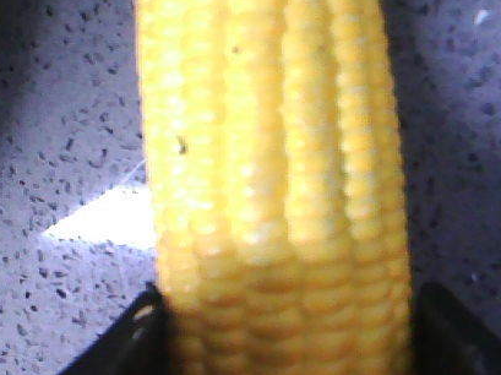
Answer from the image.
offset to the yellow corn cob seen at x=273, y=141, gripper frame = 0.1 in left, then 1.6 in up, then 0.2 in back
